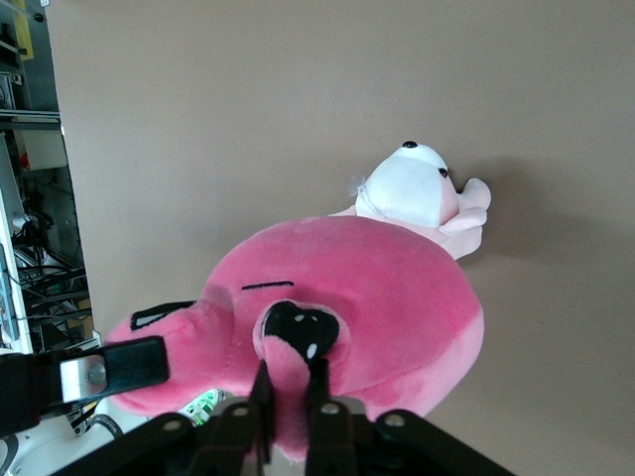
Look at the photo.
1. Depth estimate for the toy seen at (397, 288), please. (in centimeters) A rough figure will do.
19 cm
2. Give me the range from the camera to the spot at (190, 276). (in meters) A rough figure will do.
0.94 m
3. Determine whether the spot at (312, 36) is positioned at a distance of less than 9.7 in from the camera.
nope
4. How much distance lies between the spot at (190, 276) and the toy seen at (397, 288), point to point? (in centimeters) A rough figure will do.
83 cm
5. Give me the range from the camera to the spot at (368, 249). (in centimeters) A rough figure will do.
20 cm
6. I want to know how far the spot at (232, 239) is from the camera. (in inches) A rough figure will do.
32 in
